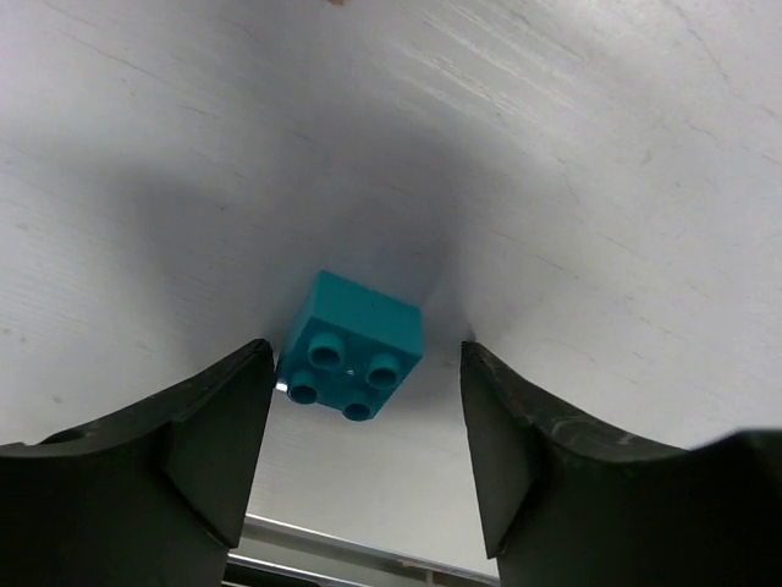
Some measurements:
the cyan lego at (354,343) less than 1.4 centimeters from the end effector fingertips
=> No
